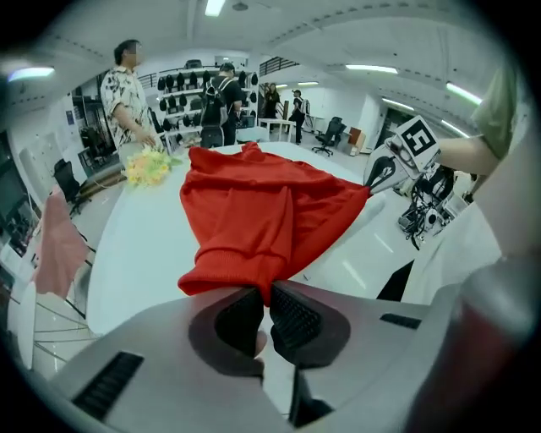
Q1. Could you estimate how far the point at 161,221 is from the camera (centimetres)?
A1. Measured from the camera, the point at 161,221 is 21 cm away.

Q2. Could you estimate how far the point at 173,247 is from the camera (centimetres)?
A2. Measured from the camera, the point at 173,247 is 17 cm away.

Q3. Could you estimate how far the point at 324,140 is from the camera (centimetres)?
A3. Measured from the camera, the point at 324,140 is 309 cm away.

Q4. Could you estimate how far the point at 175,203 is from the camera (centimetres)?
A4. Measured from the camera, the point at 175,203 is 25 cm away.

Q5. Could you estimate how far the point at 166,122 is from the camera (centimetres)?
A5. Measured from the camera, the point at 166,122 is 173 cm away.

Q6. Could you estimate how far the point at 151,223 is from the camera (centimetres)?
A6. Measured from the camera, the point at 151,223 is 20 cm away.

